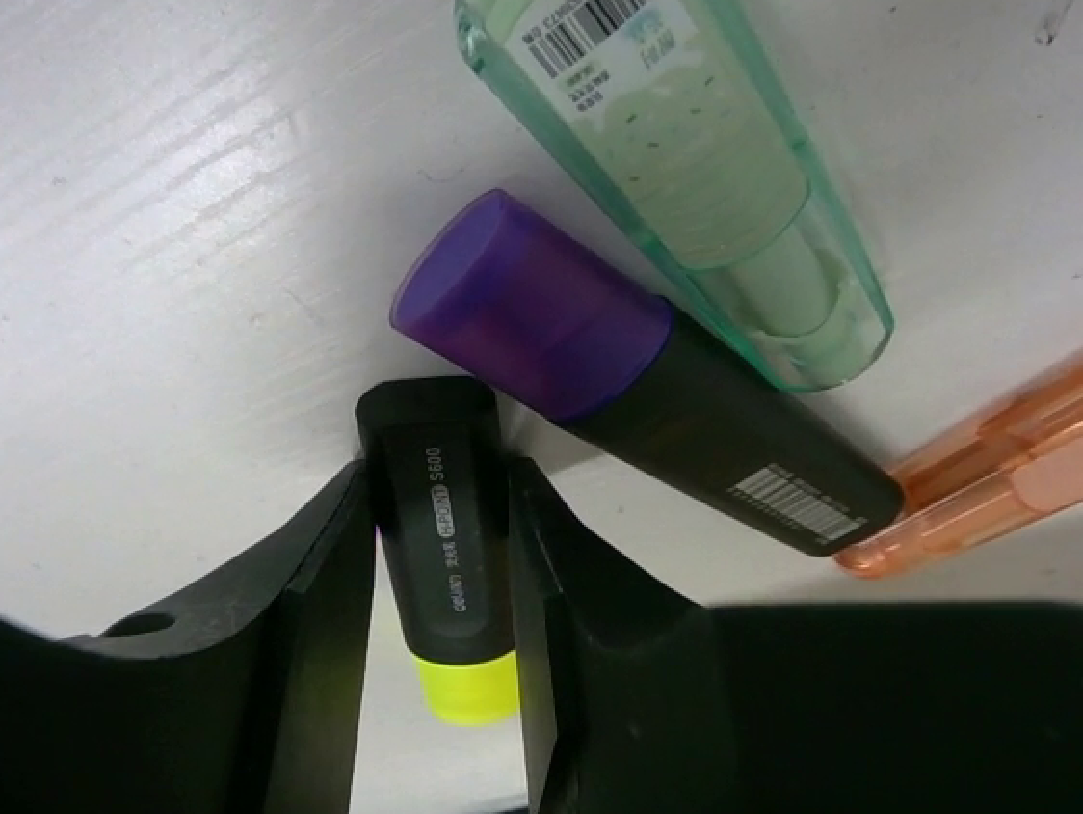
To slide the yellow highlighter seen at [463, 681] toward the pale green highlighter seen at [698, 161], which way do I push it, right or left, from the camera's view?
right
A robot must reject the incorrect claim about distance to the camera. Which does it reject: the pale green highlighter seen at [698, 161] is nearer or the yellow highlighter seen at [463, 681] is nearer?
the yellow highlighter is nearer
